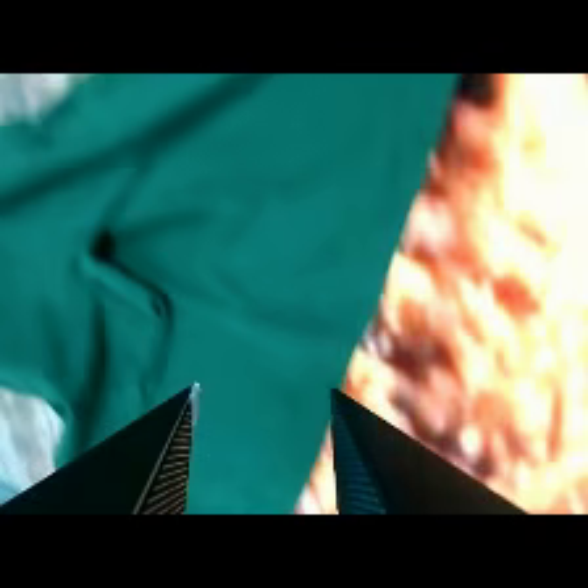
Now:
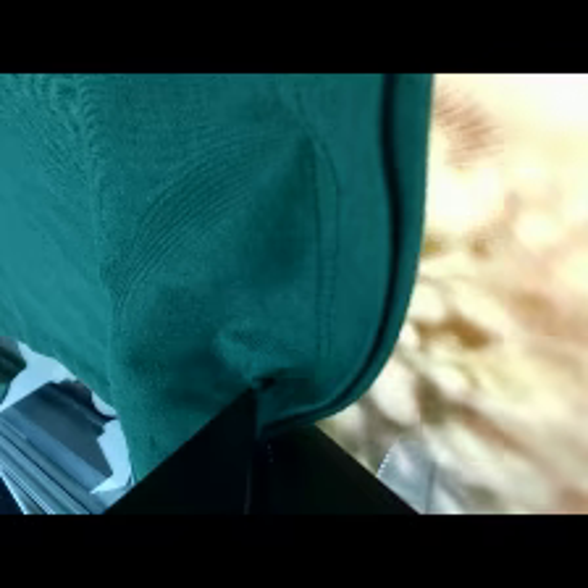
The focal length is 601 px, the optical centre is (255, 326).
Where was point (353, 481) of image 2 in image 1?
on the gripper
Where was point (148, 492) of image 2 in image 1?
on the gripper
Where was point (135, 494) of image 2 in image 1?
on the gripper
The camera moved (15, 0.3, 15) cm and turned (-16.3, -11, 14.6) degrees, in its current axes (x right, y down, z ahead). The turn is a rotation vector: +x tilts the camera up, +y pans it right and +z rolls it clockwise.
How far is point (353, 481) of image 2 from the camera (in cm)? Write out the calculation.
Same point in image 1: it moves with the camera, so can't triangulate
Depth ~ 13.4 cm
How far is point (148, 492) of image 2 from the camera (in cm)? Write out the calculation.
Same point in image 1: it moves with the camera, so can't triangulate
Depth ~ 12.9 cm
